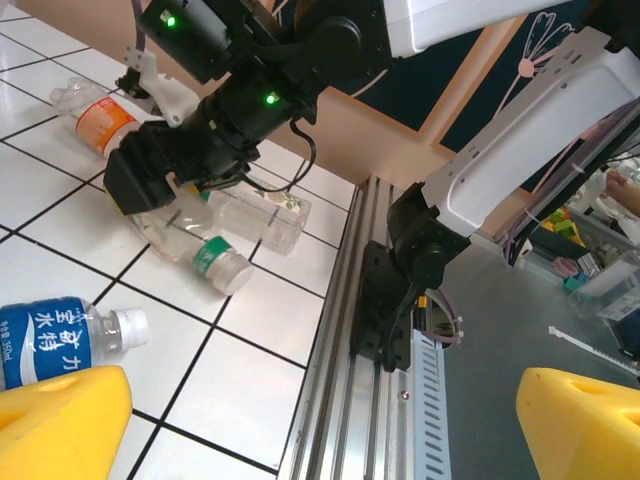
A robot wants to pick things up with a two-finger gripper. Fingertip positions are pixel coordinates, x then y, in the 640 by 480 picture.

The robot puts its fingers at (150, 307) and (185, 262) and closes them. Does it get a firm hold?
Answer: No

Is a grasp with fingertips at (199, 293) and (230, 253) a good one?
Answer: Yes

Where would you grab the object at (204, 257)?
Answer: [[196, 244], [231, 308]]

